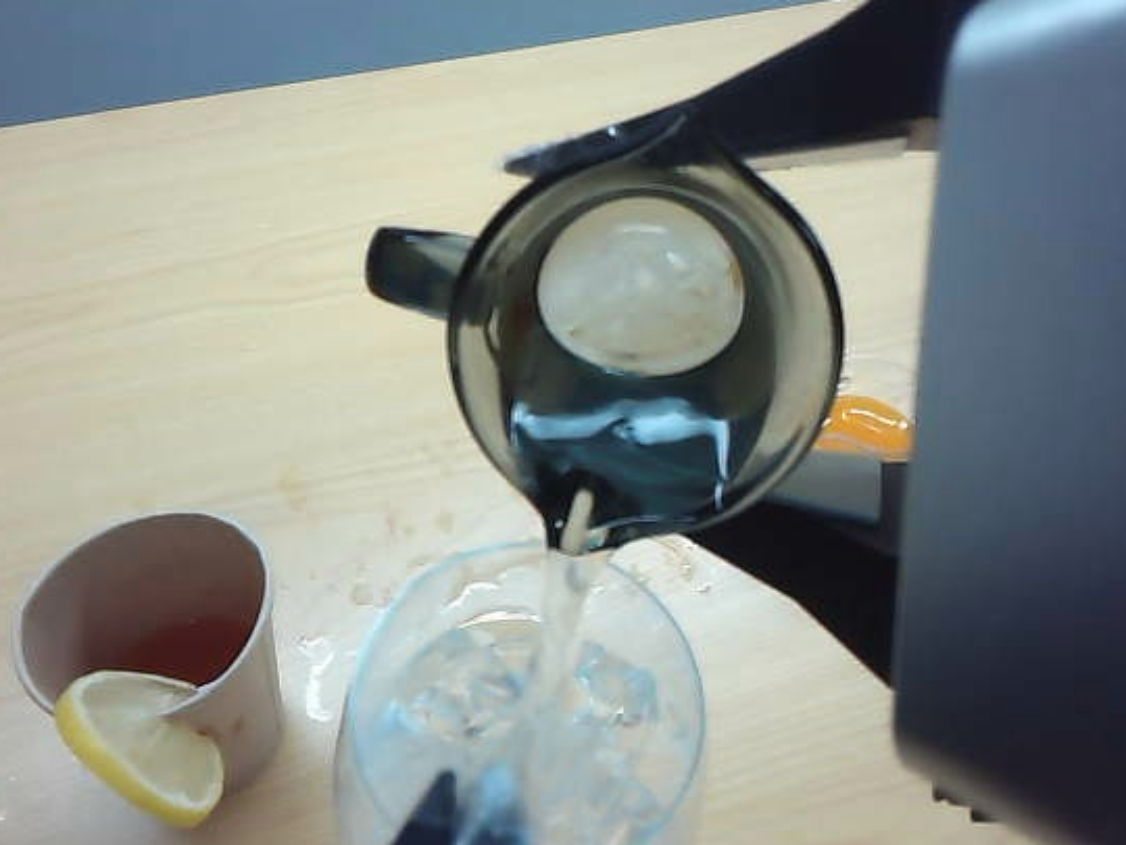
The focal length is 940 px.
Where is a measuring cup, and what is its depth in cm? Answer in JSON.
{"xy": [643, 347], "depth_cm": 16.0}
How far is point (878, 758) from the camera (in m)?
0.371
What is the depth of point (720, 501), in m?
0.148
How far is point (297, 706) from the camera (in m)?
0.373
